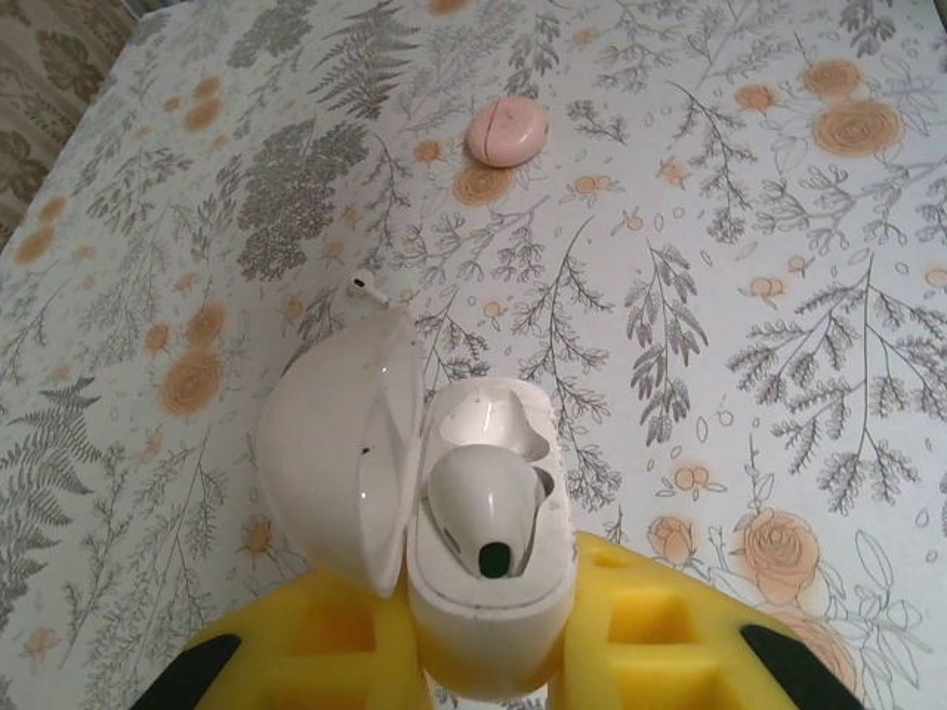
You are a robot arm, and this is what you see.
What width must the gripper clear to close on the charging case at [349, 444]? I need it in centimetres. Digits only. 4.5
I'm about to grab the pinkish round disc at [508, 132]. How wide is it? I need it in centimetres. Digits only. 4.9
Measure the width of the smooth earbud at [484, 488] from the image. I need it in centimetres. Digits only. 1.3
